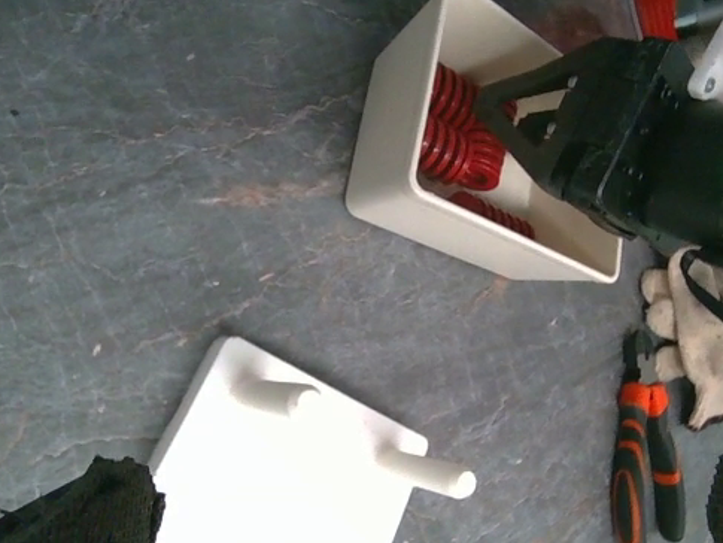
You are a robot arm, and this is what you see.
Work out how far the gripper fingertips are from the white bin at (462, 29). 27.2cm.
